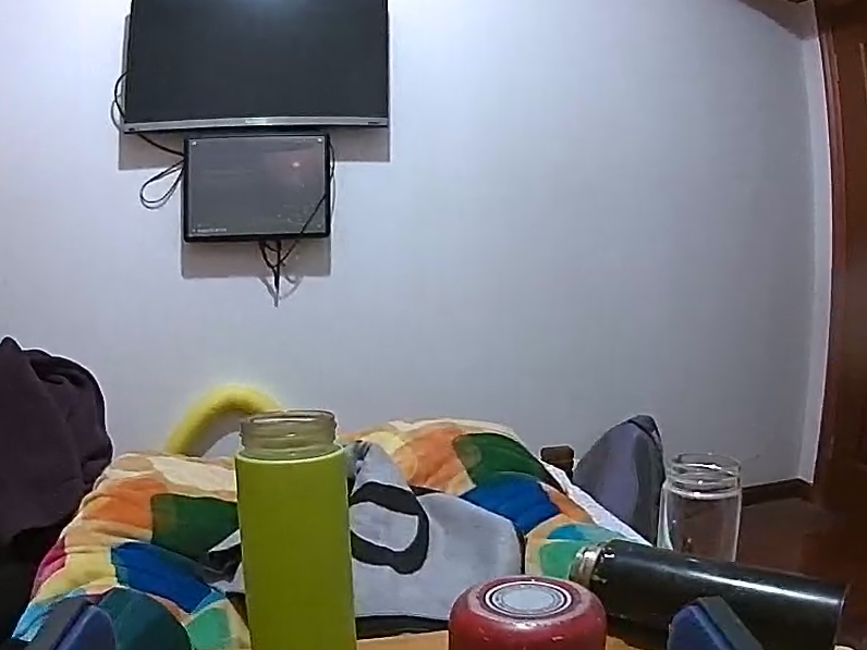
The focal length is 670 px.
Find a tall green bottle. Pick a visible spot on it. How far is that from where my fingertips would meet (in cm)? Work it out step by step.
Where the fingertips would meet: at (393, 588), depth ≈ 13.1 cm
Tall green bottle: at (294, 469), depth ≈ 34.7 cm
Ahead = object depth − fingertip depth = 34.7 − 13.1 = 21.6 cm
Right of the fingertips ≈ -5.2 cm
Down from the fingertips ≈ -0.5 cm
Total distance = √(ahead² + right² + down²) = √(21.6² + (-5.2)² + (-0.5)²) = 22.2 cm
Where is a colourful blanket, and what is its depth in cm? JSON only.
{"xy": [149, 524], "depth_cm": 87.7}
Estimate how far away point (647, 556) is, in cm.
46.3
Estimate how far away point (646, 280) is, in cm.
209.2
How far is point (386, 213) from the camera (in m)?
1.875
